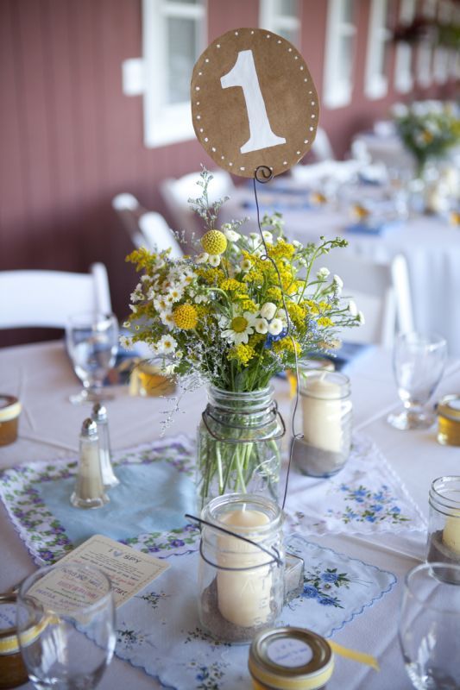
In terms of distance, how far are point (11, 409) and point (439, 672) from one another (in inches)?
33.3

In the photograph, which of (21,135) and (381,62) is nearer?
(21,135)

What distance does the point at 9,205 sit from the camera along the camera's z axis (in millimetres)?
3133

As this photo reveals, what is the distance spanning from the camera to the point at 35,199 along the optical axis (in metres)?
3.26

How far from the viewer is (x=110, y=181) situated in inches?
147

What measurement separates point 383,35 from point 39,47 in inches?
215

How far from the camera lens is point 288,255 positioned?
0.94 m

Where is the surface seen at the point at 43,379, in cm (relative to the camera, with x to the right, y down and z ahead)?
(-41, 7, 161)

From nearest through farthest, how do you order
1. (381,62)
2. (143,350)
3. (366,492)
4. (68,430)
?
(366,492) < (68,430) < (143,350) < (381,62)

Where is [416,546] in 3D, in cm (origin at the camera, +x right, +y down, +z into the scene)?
(26, 28, 103)

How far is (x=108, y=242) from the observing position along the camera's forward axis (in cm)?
379

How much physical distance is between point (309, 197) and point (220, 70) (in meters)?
2.73

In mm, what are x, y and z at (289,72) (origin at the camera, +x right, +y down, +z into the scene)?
(79, -360, 971)

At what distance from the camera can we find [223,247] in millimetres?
941

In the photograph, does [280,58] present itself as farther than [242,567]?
Yes

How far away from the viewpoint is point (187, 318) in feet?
3.05

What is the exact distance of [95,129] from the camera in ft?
11.6

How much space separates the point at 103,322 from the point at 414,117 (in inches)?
111

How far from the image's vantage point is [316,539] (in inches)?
41.3

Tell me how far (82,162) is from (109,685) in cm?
304

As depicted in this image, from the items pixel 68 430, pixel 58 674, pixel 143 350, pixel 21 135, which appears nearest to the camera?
pixel 58 674

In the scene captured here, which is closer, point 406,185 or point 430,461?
point 430,461

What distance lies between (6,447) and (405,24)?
794 centimetres
